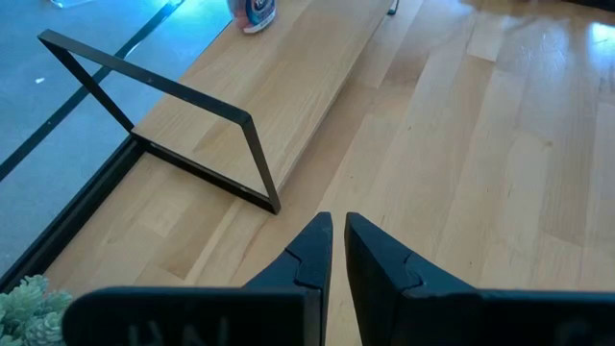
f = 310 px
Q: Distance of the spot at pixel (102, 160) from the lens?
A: 1408 mm
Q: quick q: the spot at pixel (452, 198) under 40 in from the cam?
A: yes
